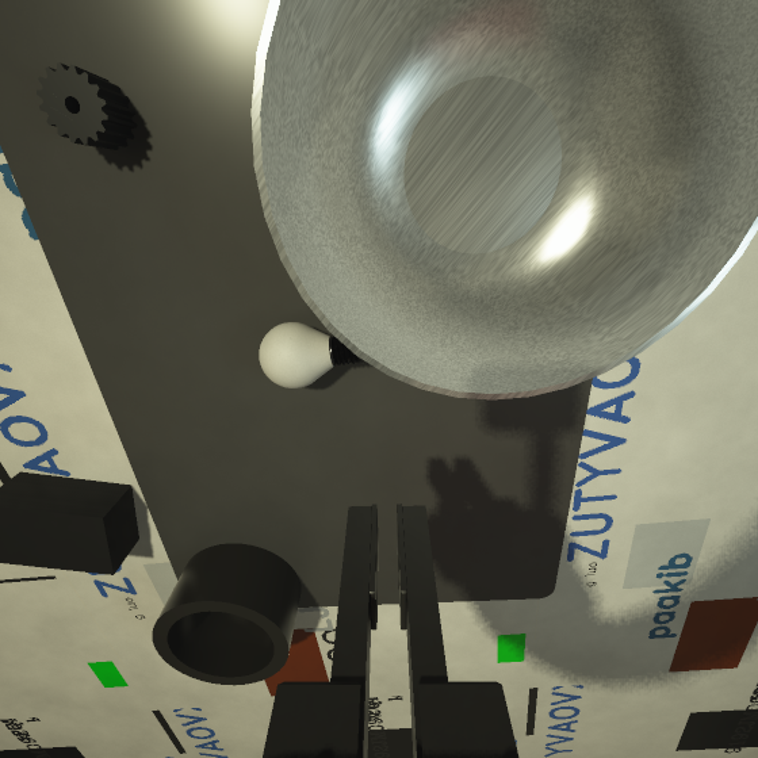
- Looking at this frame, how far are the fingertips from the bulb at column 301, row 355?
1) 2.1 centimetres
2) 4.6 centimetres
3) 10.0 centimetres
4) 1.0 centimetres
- 3)
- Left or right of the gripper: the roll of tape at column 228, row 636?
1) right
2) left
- 2)
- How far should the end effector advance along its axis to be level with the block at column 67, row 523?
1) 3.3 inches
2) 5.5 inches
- 1)
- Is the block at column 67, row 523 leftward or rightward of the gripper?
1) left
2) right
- 1)
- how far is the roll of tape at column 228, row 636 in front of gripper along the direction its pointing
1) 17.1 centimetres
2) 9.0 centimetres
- 2)
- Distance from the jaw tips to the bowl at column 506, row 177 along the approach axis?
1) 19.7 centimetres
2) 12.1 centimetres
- 2)
